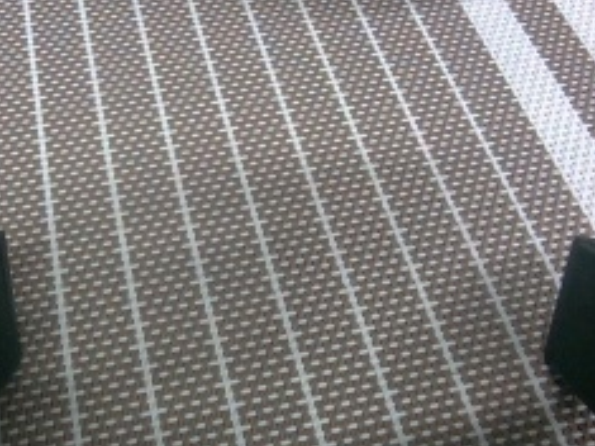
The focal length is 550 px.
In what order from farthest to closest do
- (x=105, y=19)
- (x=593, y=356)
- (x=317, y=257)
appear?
1. (x=105, y=19)
2. (x=317, y=257)
3. (x=593, y=356)

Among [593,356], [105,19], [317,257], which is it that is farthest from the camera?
[105,19]

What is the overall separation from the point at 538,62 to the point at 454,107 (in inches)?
1.00

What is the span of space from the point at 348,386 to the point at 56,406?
0.160 ft

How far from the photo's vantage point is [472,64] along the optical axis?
0.429 feet

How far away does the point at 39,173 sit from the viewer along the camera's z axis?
105 mm

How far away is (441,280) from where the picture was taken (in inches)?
4.15

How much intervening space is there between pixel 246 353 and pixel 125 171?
0.044 m

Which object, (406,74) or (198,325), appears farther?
(406,74)

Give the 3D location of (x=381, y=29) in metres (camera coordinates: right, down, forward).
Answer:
(0.019, -0.045, 0.133)

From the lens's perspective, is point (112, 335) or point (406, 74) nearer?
point (112, 335)

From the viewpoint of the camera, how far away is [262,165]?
0.368ft

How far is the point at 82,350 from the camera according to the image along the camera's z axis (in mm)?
91

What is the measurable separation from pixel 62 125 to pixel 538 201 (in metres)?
0.098

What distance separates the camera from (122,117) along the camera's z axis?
0.373 ft

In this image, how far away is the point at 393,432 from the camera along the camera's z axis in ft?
0.301

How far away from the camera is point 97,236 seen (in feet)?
0.330

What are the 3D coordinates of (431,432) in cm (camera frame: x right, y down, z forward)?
(2.2, 3.4, 9.2)

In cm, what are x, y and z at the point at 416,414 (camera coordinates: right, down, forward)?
(1.9, 3.2, 9.4)

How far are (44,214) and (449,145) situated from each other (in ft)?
0.274

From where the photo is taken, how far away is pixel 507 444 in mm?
93
